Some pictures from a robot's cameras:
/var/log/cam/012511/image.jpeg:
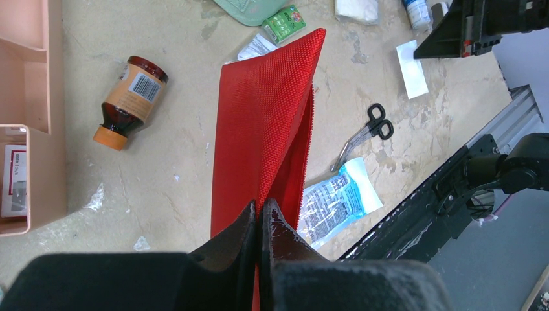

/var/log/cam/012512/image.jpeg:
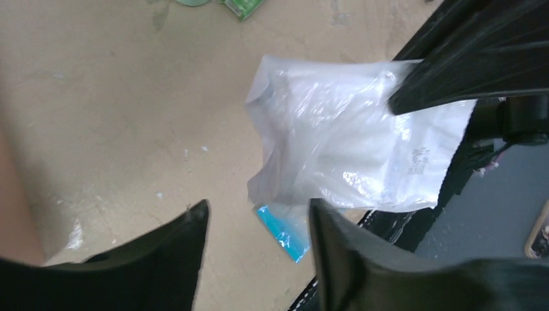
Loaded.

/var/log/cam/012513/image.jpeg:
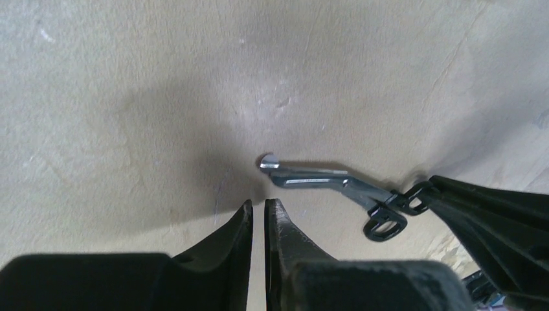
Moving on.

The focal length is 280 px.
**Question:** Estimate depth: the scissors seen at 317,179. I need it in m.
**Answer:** Estimated at 0.161 m.

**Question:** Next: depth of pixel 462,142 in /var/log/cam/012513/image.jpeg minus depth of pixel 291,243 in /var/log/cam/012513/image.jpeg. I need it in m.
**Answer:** About 0.117 m further away.

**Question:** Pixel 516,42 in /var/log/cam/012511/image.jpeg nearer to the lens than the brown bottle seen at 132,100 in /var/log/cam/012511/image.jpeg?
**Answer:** No.

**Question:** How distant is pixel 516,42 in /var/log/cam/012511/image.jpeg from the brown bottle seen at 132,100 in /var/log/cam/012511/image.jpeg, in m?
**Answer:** About 0.768 m apart.

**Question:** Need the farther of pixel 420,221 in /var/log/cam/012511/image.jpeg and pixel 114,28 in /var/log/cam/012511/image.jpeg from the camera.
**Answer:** Pixel 420,221 in /var/log/cam/012511/image.jpeg is more distant.

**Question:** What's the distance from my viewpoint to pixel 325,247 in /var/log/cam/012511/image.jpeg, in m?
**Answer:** About 0.410 m.

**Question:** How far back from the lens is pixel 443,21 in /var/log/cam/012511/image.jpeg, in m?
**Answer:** I'd estimate 0.387 m.

